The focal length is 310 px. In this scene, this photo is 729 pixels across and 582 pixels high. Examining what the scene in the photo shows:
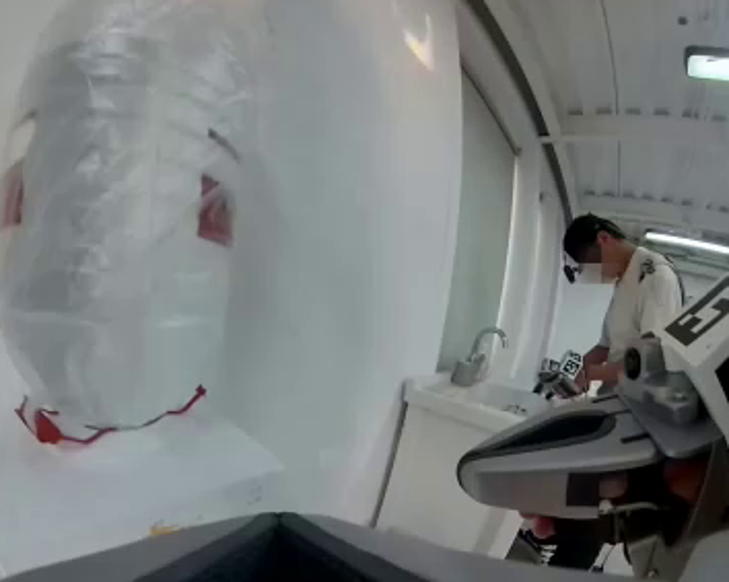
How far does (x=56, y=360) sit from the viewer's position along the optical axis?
16.6 cm

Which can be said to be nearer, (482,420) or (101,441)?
(101,441)

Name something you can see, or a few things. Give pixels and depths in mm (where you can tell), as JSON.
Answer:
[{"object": "bottle", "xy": [124, 233], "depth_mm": 197}, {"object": "person", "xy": [629, 305]}]

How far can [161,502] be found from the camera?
0.579 ft

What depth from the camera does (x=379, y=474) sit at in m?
1.02

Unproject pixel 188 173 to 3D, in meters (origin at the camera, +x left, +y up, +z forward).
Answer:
(0.142, 0.108, 0.238)

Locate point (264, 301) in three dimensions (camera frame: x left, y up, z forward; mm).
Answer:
(196, -16, 599)

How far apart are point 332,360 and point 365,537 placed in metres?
0.70

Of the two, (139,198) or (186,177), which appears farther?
(186,177)

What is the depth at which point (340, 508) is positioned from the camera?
85.5cm

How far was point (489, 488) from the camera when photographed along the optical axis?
149 millimetres

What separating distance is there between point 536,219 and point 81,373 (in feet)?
11.61

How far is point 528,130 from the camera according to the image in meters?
2.60

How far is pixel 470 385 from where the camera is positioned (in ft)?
4.32

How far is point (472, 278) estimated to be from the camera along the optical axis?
1.95 metres

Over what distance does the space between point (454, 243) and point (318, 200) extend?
75.4 centimetres

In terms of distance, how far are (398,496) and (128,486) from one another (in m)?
1.07
